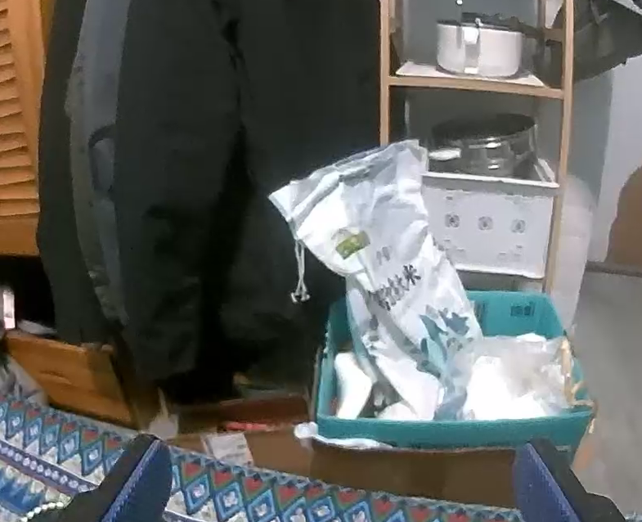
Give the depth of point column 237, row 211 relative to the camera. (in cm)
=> 70 cm
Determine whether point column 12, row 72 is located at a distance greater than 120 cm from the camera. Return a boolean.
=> false
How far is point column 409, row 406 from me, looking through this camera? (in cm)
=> 61 cm
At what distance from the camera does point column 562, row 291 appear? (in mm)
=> 1153 mm
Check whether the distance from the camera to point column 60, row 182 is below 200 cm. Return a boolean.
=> true
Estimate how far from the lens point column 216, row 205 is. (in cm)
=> 65 cm
